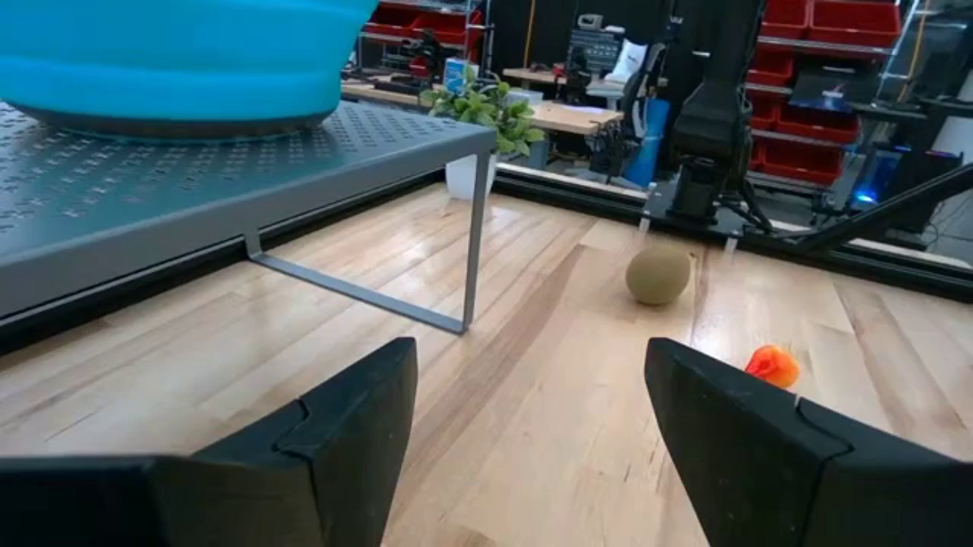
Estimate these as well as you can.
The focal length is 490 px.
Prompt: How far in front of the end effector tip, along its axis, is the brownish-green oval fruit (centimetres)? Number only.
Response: 32

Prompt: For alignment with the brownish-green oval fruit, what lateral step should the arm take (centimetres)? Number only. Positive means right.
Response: 14

